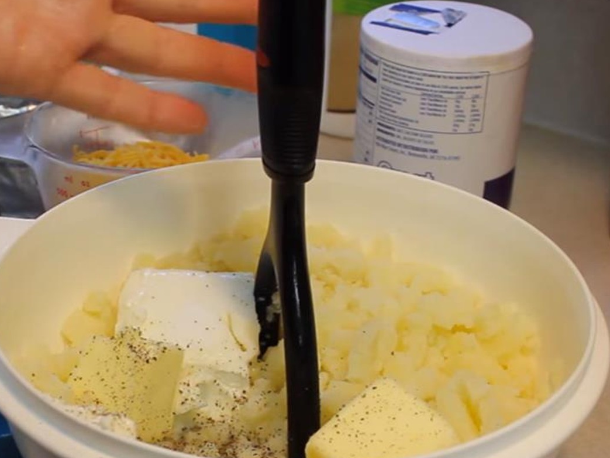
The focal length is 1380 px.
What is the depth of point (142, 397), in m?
0.61
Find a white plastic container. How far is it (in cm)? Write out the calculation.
Position in the image: (444, 94)
Opposite edges: (417, 2), (473, 193)
Span in pixels = sqrt((473 - 417)^2 + (193 - 2)^2) = 199 px
Real span: about 11.2 cm
Depth = focal length * real span / span in pixels = 1380 * 11.2 / 199 = 77.7 cm
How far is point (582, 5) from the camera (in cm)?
91.9
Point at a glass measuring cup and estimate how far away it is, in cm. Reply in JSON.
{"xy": [88, 134], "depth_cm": 84.8}
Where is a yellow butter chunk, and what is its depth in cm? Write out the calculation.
Position in the image: (380, 429)
Opposite edges: (307, 442), (444, 419)
Span in pixels = sqrt((444 - 307)^2 + (442 - 419)^2) = 139 px
Real span: about 5.7 cm
Depth = focal length * real span / span in pixels = 1380 * 5.7 / 139 = 56.6 cm
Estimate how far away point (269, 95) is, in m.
0.55
